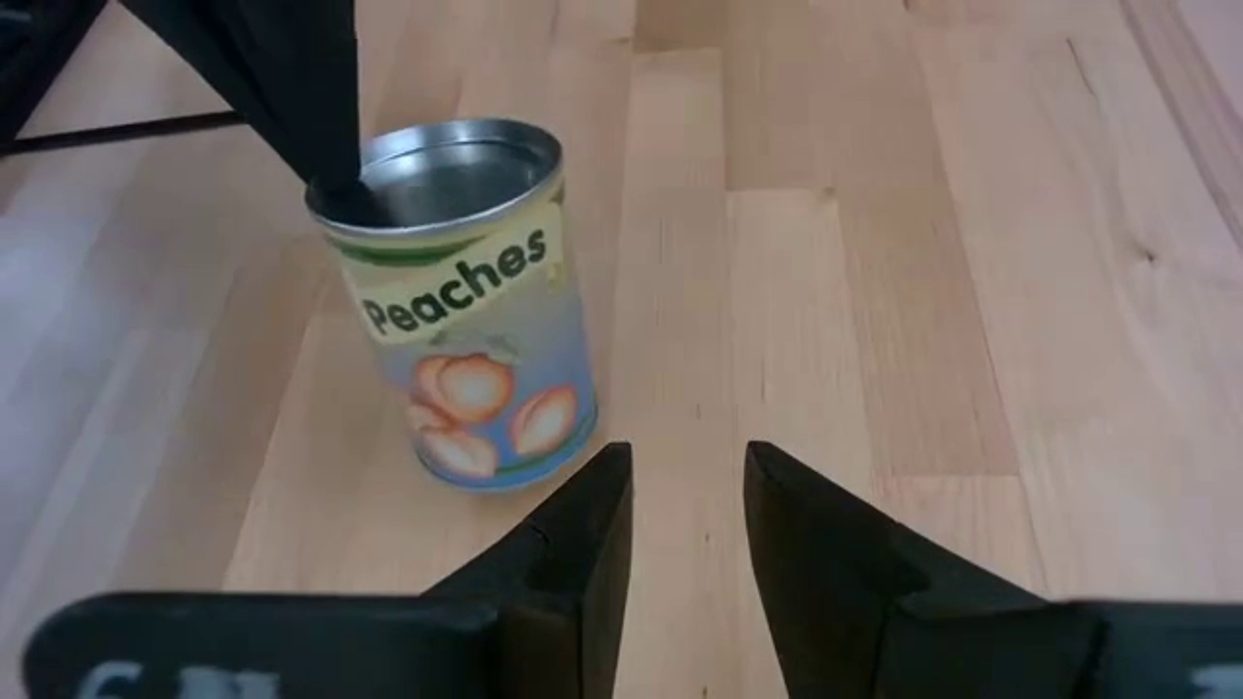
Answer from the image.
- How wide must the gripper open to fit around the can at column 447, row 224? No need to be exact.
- I'd estimate 6 centimeters.
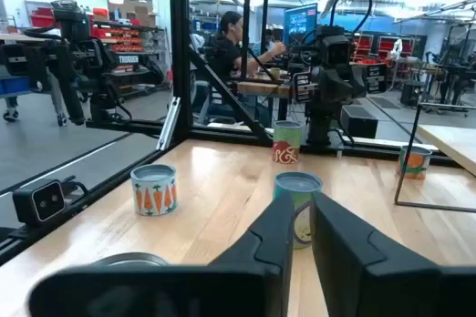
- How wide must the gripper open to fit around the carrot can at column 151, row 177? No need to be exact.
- I'd estimate 6 centimeters.
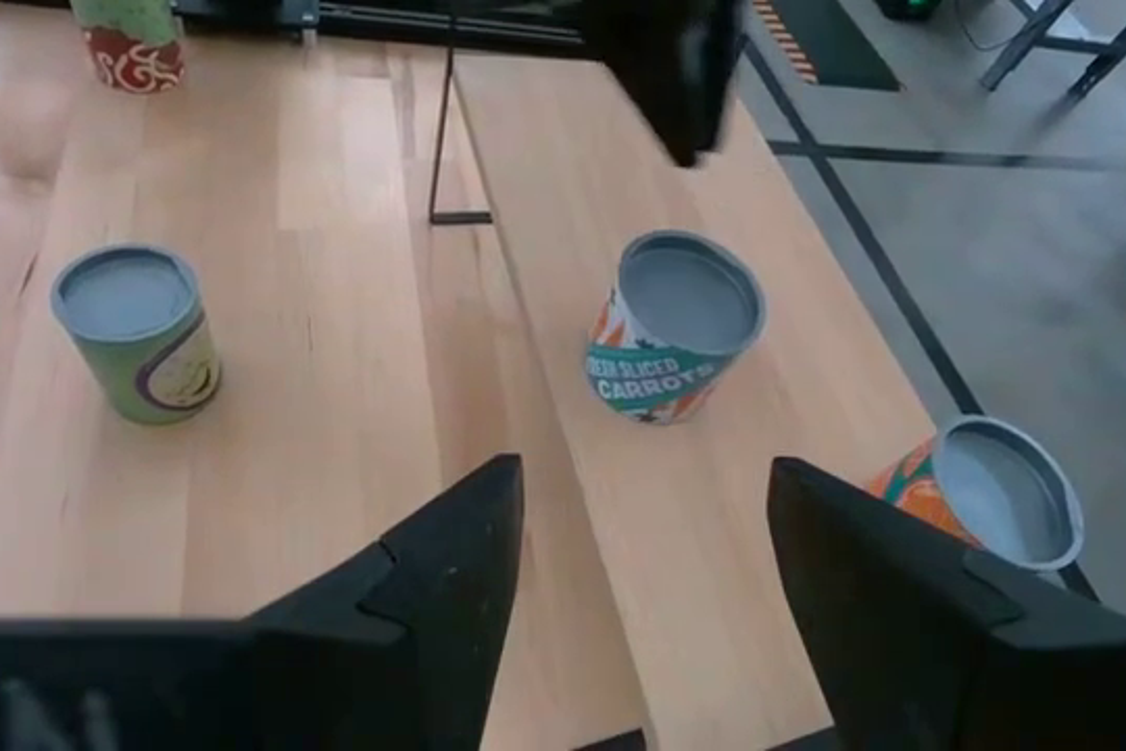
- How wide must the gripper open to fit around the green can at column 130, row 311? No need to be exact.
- I'd estimate 6 centimeters.
